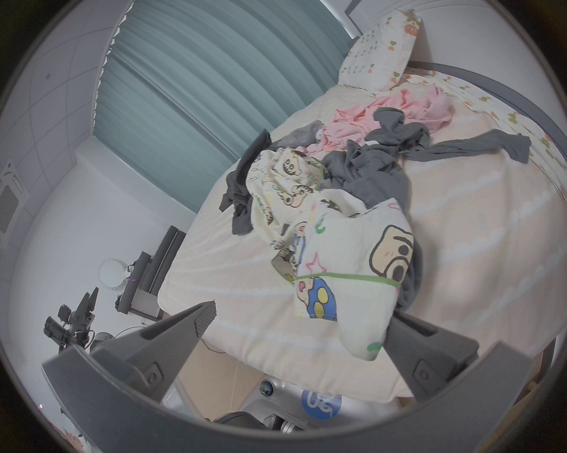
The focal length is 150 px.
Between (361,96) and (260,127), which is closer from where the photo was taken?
(361,96)

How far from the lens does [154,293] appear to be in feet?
5.876

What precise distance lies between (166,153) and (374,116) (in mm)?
2501

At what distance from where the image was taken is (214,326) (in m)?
0.319

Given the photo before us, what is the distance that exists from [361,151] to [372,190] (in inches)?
3.25

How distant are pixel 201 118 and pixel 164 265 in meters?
2.210

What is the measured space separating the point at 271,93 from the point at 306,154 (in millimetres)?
1224

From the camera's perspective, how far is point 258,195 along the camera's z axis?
0.333 metres

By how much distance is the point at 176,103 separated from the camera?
117.4 centimetres

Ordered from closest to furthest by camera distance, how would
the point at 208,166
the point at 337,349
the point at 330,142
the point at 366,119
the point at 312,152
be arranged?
the point at 337,349 < the point at 366,119 < the point at 330,142 < the point at 312,152 < the point at 208,166

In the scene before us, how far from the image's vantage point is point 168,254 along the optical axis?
2159 mm

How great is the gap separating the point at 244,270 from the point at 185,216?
111.54 inches

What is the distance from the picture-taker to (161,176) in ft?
6.736

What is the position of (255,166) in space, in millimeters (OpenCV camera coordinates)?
(-84, -187, 453)

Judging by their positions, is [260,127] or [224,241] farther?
[260,127]

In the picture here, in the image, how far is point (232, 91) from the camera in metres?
1.125

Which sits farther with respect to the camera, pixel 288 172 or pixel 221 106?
pixel 221 106

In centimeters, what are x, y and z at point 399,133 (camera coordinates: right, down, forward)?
(18.7, -15.0, 18.4)

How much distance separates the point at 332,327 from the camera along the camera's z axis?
0.167 meters

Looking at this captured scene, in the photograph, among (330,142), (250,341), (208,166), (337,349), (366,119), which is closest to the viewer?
(337,349)

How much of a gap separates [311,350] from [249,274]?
0.708 ft

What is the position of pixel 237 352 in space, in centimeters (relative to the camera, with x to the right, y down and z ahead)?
(-8.9, 25.0, 24.4)

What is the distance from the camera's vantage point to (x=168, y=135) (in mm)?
1487
